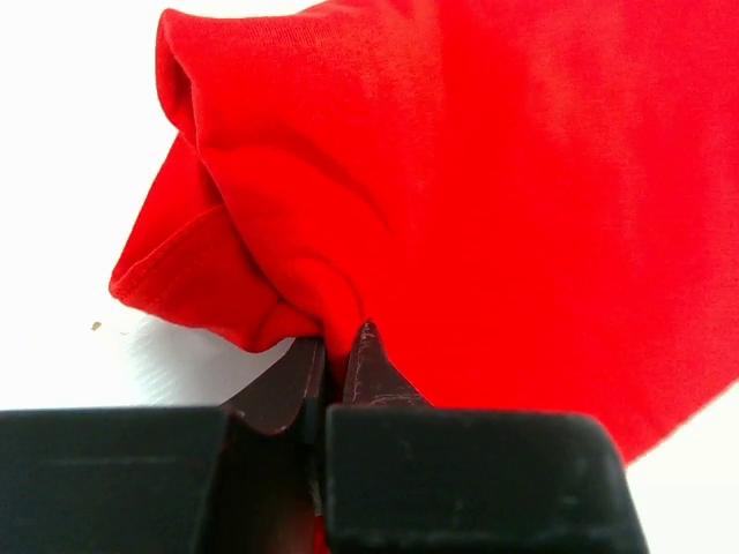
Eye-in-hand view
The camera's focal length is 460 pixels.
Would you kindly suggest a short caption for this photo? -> Red fabric pinched between dark gripper fingers
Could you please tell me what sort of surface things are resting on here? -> A plain white surface
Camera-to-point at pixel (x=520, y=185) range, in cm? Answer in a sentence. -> It's about 16.7 cm away.
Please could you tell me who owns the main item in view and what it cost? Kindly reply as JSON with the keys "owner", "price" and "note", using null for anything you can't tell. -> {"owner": null, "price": null, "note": "The photo doesn't show who owns the item or what it cost."}
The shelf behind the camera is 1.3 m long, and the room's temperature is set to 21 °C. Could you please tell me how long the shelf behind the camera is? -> 1.3 m
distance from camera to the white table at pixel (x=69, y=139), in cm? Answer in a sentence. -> It's roughly 13.2 cm from the lens.
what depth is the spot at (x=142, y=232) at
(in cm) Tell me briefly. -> Depth: 12.5 cm.
